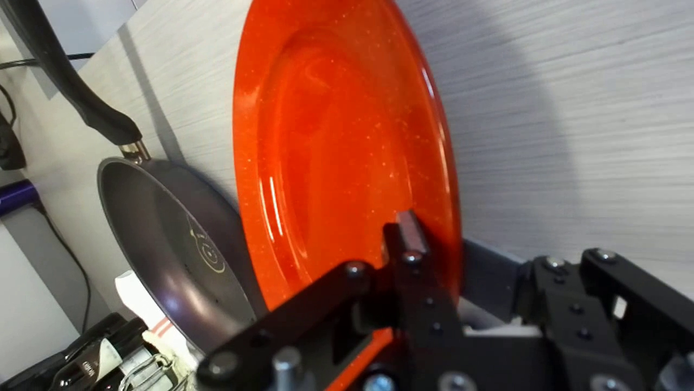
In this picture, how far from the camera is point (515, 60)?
7.3 in
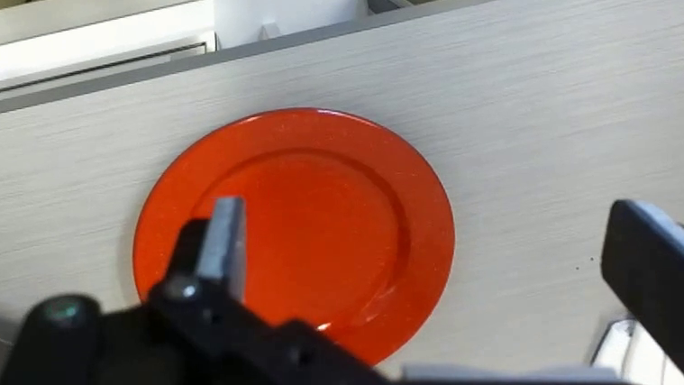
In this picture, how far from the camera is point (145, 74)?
19.3 in
